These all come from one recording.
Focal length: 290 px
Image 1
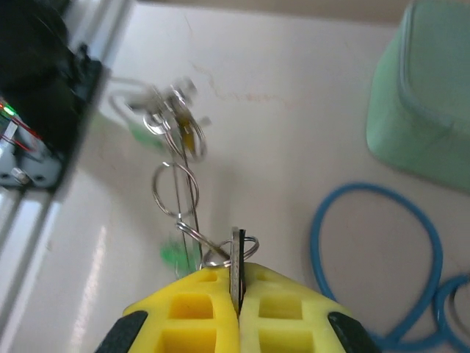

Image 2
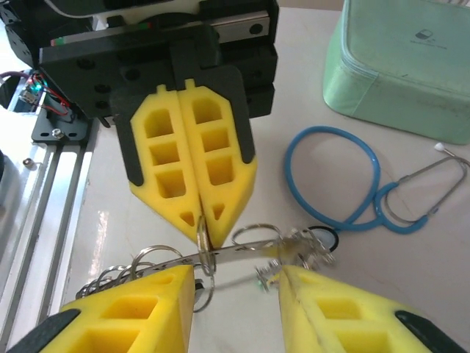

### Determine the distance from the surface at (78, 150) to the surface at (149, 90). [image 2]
Approximately 12.5 inches.

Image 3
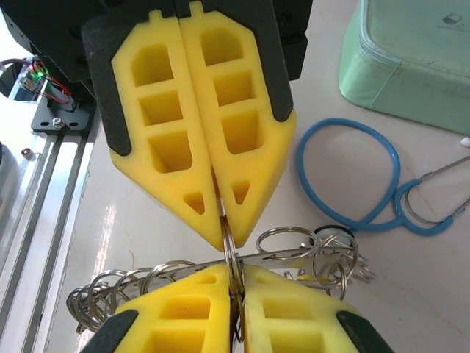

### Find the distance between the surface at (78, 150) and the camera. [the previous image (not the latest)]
Roughly 14.9 inches.

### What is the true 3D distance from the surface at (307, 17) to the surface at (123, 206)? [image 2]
Close to 20.4 inches.

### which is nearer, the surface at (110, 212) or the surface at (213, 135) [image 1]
The surface at (110, 212) sits closer.

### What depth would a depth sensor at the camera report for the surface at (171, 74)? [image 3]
Close to 3.3 inches.

